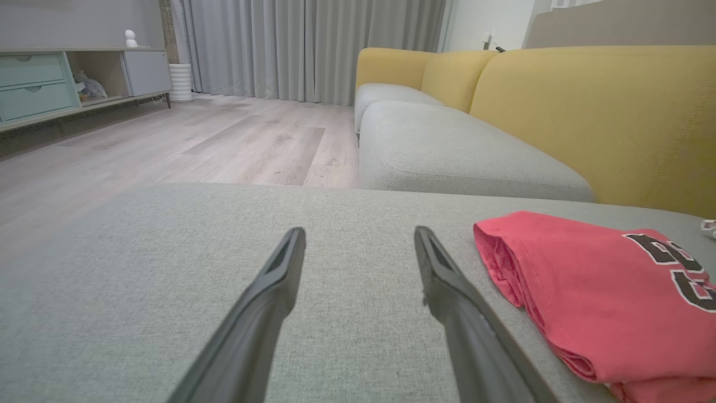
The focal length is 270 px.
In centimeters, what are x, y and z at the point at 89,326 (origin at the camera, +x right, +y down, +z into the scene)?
(-18.7, 7.9, 17.9)

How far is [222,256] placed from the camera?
24.8cm

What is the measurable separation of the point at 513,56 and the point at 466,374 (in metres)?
1.53

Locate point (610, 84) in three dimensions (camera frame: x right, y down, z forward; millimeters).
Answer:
(673, -342, 691)

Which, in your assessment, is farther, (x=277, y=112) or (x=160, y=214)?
(x=277, y=112)

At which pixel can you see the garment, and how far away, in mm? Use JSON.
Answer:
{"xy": [588, 291], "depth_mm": 206}

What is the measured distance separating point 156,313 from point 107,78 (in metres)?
2.67

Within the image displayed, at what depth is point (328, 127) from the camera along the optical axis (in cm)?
237.2

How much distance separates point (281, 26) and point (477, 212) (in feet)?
12.02

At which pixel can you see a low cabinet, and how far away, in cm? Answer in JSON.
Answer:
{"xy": [67, 78], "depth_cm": 148.7}

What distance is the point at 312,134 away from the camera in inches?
82.21

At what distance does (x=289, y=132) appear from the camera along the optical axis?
208.5 cm

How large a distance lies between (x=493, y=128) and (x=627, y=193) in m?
0.51

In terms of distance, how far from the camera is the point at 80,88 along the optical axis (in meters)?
1.73

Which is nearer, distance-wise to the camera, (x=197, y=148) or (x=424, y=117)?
(x=424, y=117)

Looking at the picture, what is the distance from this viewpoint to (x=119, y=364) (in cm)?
15.8

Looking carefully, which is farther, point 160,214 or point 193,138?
point 193,138

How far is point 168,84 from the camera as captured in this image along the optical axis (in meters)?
2.40

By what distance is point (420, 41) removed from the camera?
323.2 centimetres
